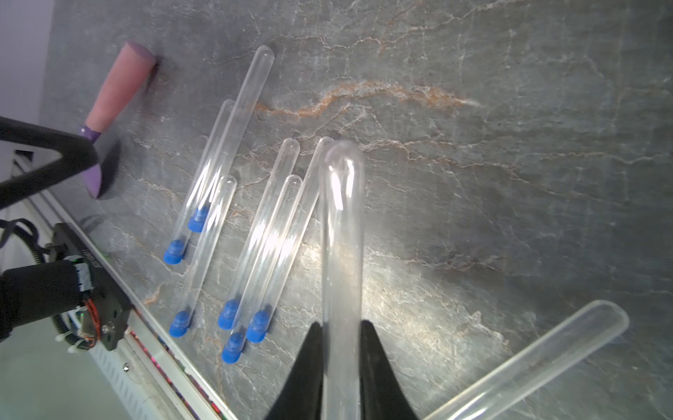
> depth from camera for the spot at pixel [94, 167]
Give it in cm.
27.7 centimetres
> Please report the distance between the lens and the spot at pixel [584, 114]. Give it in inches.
4.5 inches
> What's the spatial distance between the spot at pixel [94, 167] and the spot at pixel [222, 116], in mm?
196 millimetres
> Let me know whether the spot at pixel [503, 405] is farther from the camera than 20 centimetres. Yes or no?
no
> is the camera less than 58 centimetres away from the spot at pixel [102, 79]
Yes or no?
yes
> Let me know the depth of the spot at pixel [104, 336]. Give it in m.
0.293 metres
